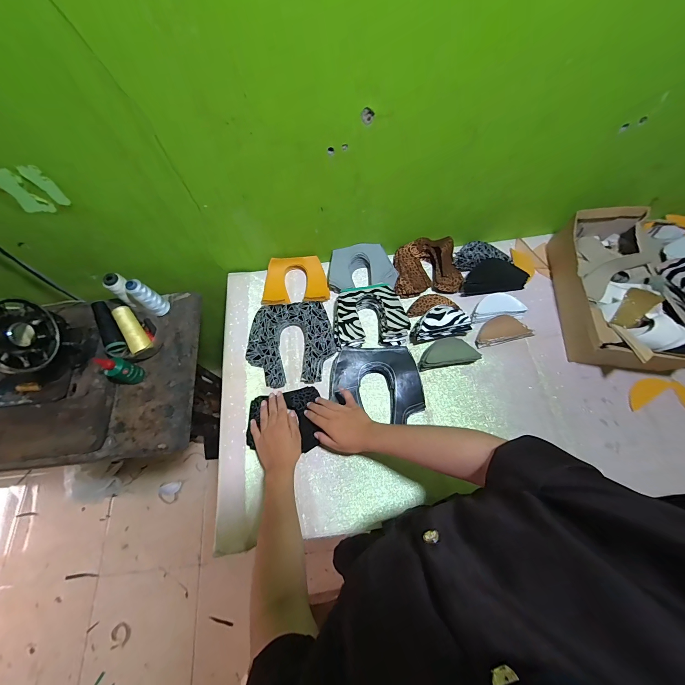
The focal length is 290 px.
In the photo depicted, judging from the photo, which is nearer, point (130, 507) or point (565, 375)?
point (565, 375)

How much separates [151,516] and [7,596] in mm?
582

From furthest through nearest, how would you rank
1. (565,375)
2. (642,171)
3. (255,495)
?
(642,171)
(565,375)
(255,495)

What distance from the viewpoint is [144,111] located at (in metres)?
0.408

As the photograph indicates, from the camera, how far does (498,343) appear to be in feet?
2.122

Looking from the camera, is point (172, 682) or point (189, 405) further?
point (172, 682)

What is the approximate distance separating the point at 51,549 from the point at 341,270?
1.644 meters

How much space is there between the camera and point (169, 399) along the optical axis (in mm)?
650

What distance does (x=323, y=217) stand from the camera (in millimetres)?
622

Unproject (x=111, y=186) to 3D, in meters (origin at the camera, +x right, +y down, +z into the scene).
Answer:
(-0.410, -0.278, 0.514)

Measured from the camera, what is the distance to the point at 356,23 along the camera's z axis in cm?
34.0

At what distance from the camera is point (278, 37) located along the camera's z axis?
1.141ft

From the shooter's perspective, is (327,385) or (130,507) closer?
(327,385)

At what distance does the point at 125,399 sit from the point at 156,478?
85.9cm

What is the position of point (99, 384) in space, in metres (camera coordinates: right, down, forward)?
(-0.538, 0.093, 0.641)

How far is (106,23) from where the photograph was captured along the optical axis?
0.323 meters

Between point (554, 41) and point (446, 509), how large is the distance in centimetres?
61.0

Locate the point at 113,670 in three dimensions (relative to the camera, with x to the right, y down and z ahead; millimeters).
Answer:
(-805, 1149, 1019)

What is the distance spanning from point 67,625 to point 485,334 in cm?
175.9

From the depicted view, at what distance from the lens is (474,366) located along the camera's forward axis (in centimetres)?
63.7

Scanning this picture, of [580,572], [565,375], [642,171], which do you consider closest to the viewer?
[580,572]

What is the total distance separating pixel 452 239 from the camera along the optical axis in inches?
27.75

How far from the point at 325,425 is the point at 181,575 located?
1113 millimetres
